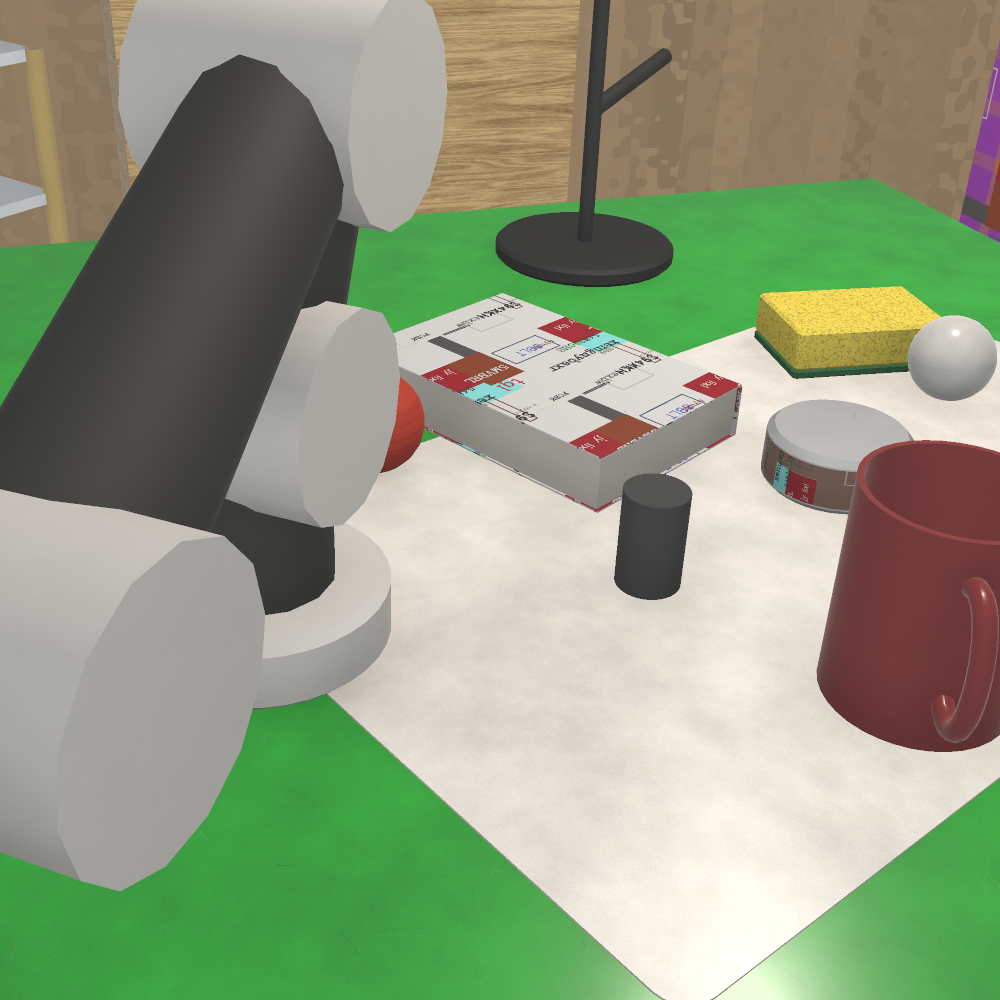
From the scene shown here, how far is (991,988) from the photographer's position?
1.528 feet

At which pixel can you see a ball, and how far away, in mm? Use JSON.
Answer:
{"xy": [952, 358], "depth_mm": 844}

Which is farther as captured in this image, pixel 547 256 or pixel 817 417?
pixel 547 256

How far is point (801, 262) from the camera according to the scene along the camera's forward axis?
1.10 metres

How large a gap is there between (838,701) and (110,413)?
36.2 cm

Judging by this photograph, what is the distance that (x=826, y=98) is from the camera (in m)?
3.32

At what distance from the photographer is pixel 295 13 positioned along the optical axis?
50.0 centimetres

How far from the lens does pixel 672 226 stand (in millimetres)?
1172

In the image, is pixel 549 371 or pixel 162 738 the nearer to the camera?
pixel 162 738

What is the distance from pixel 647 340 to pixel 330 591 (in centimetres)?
42.8

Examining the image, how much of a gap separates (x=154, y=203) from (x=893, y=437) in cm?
47.2

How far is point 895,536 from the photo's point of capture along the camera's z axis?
0.54m

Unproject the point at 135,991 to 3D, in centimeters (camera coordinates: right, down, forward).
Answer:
(-12.6, 17.0, 45.1)

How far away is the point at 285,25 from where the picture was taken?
49.8 centimetres

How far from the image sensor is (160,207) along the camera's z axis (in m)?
0.43

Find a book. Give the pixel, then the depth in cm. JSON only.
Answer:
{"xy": [562, 398], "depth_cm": 78.0}

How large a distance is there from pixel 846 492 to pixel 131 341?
0.46m

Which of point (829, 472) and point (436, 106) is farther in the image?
point (829, 472)

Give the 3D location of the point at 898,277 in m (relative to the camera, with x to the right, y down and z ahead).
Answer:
(0.331, -0.185, 1.082)
